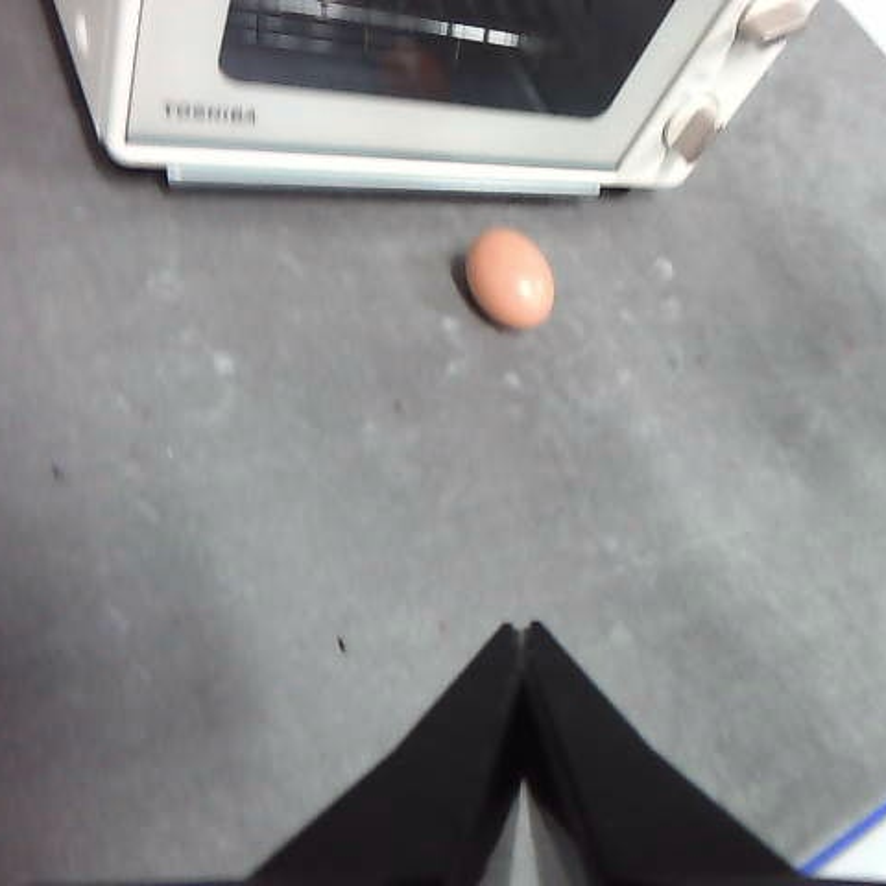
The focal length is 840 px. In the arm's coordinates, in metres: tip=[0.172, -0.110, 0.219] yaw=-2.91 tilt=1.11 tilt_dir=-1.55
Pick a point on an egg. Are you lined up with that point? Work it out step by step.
Egg: at (510, 277)
Where the gripper would land if it went straight down: below the picture
Gap right in the picture: about 0.059 m
Gap up in the picture: about 0.302 m
Picture right, in the arm's axes = (cos(yaw), sin(yaw)) = (cos(-2.91), sin(-2.91)) = (-0.973, -0.230)
Picture up, in the arm's axes = (-sin(yaw), cos(yaw)) = (0.230, -0.973)
Move = gap right * picture right + gap up * picture up = 0.059 * (-0.973, -0.230) + 0.302 * (0.230, -0.973) = (0.012, -0.307) m
Target = tip + move = (0.172, -0.110) + (0.012, -0.307) = (0.184, -0.417) m
Distance to move = sqrt(0.012^2 + (-0.307)^2) = 0.307 m
Lined up (within 0.02 m)? 0.307 >= 0.02, so no
